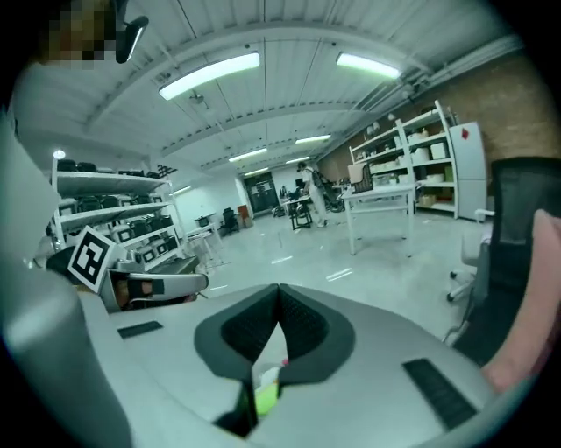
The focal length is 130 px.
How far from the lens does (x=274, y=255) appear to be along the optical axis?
233.5cm

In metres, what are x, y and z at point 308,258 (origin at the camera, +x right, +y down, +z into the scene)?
(0.408, 0.550, 1.900)

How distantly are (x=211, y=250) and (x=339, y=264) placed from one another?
3364 mm

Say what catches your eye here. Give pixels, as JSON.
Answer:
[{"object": "yellow-green pillow", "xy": [266, 391]}]

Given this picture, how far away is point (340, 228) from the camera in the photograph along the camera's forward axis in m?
2.674

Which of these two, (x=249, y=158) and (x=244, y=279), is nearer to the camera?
(x=244, y=279)

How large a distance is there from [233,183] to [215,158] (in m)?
1.147

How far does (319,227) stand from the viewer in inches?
122.94

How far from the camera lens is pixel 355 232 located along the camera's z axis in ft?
7.494

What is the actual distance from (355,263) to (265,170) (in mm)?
4848

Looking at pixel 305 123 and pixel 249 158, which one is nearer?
pixel 305 123

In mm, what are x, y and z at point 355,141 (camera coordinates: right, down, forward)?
(2685, -2915, 4022)

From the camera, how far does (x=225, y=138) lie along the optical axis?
316.2 cm

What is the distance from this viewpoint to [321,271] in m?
1.508

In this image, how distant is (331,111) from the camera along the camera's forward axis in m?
2.589

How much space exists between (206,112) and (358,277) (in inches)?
140.11

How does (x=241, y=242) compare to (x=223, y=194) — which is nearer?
(x=241, y=242)

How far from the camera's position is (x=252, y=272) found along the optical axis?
6.262 ft
